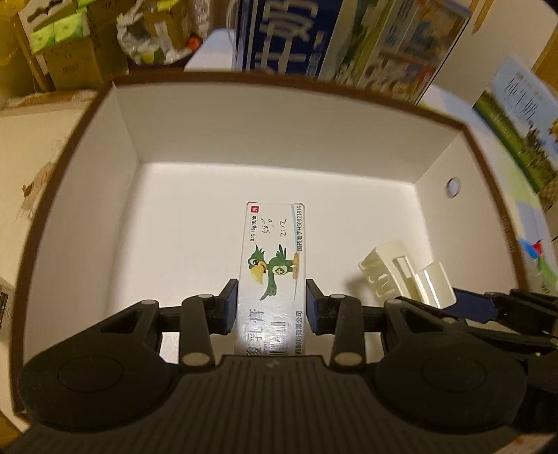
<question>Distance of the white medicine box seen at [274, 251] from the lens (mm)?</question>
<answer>149 millimeters or so.</answer>
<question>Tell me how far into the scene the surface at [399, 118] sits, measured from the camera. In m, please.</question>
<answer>0.208 meters.</answer>
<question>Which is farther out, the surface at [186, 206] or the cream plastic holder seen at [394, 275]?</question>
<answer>My answer is the surface at [186, 206].</answer>
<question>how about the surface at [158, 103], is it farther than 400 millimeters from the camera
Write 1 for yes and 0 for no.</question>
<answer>0</answer>
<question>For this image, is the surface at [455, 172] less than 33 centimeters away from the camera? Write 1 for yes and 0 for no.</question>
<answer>1</answer>
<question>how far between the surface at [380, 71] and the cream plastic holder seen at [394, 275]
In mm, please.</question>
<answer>It comes to 268 millimeters.</answer>
